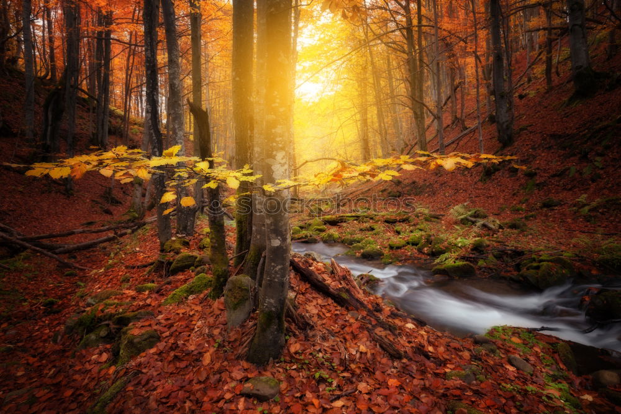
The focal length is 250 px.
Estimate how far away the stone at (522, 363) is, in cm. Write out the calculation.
Endpoints: (507, 357), (533, 371)
Real size ≈ 44.2 cm
Size in pixels = sqrt((533 - 507)^2 + (371 - 357)^2) = 30 px
Distance from the camera = focal length * real size / size in pixels = 250 * 44.2 / 30 = 368.3 cm
